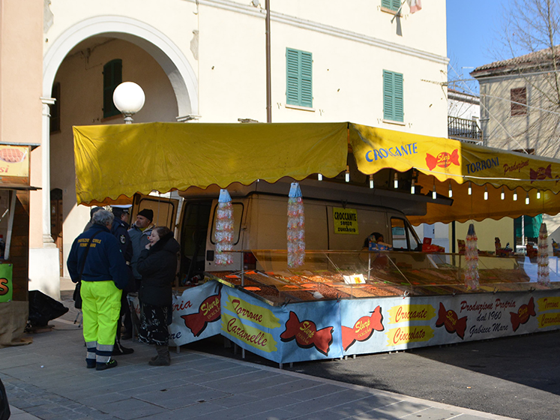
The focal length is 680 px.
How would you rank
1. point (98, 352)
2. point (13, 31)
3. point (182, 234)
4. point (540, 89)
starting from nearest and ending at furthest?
point (98, 352) < point (182, 234) < point (13, 31) < point (540, 89)

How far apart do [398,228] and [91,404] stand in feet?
22.8

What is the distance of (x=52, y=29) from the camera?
14.1 m

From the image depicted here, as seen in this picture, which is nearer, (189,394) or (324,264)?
(189,394)

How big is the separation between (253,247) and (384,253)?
185cm

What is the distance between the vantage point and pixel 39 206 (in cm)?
1379

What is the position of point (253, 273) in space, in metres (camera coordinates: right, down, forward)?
(-0.33, 0.77, 8.26)

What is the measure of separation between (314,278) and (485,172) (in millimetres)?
2846

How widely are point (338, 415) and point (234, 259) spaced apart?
3.26 meters

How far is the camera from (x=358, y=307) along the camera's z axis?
8.37 m

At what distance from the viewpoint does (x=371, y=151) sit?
25.0 feet

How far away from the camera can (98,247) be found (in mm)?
7639

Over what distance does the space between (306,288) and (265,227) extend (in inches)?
71.4

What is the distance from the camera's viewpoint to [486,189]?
10920 mm

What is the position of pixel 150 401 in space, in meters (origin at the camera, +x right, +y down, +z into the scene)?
(-1.20, 1.78, 6.33)

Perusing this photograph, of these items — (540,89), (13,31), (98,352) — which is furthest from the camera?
(540,89)

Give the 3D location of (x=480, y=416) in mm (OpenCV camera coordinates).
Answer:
(1676, 1729, 5581)

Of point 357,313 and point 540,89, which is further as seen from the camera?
point 540,89

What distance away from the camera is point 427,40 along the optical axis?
2089cm

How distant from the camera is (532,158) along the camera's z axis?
10092 millimetres

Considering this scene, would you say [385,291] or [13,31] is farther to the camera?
[13,31]

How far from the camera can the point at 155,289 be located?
8.14 metres

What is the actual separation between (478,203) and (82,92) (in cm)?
1167
